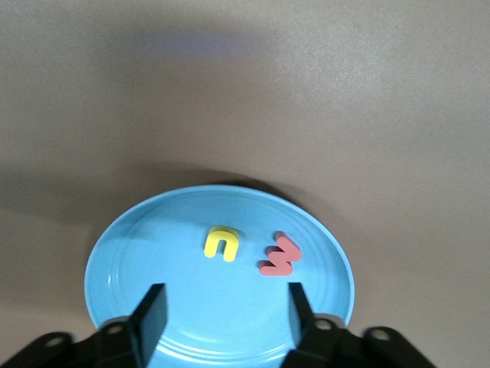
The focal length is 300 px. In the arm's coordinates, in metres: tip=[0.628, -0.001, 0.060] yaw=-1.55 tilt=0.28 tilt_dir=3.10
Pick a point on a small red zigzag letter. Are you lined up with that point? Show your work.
Small red zigzag letter: pixel (286, 253)
Where the gripper would land: (231, 241)
Error right in the picture ≈ 0.040 m
Error up in the picture ≈ -0.012 m
Picture right, in the arm's axes = (cos(yaw), sin(yaw)) = (cos(-1.55), sin(-1.55)) = (0.021, -1.000)
Picture up, in the arm's axes = (-sin(yaw), cos(yaw)) = (1.000, 0.021)
Move = error right · picture right + error up · picture up = 0.040 · (0.021, -1.000) + (-0.012) · (1.000, 0.021) = (-0.011, -0.040) m
New position = tip + move = (0.628, -0.001) + (-0.011, -0.040) = (0.617, -0.041) m
Length of the move = √((-0.011)² + (-0.040)²) = 0.041 m
Lined up (within 0.02 m)? 0.041 ≥ 0.02, so no
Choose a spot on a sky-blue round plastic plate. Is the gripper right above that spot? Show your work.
Sky-blue round plastic plate: pixel (228, 320)
Where the gripper would land: (231, 241)
Error right in the picture ≈ -0.006 m
Error up in the picture ≈ -0.084 m
Picture right, in the arm's axes = (cos(yaw), sin(yaw)) = (cos(-1.55), sin(-1.55)) = (0.021, -1.000)
Picture up, in the arm's axes = (-sin(yaw), cos(yaw)) = (1.000, 0.021)
Move = error right · picture right + error up · picture up = -0.006 · (0.021, -1.000) + (-0.084) · (1.000, 0.021) = (-0.084, 0.004) m
New position = tip + move = (0.628, -0.001) + (-0.084, 0.004) = (0.544, 0.003) m
Length of the move = √((-0.084)² + 0.004²) = 0.084 m
Lined up (within 0.02 m)? 0.084 ≥ 0.02, so no
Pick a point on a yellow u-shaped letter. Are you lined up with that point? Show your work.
Yellow u-shaped letter: pixel (220, 233)
Where the gripper would land: (231, 241)
Error right in the picture ≈ -0.008 m
Error up in the picture ≈ 0.006 m
Picture right, in the arm's axes = (cos(yaw), sin(yaw)) = (cos(-1.55), sin(-1.55)) = (0.021, -1.000)
Picture up, in the arm's axes = (-sin(yaw), cos(yaw)) = (1.000, 0.021)
Move = error right · picture right + error up · picture up = -0.008 · (0.021, -1.000) + 0.006 · (1.000, 0.021) = (0.006, 0.008) m
New position = tip + move = (0.628, -0.001) + (0.006, 0.008) = (0.634, 0.007) m
Length of the move = √(0.006² + 0.008²) = 0.010 m
Lined up (within 0.02 m)? 0.010 < 0.02, so yes
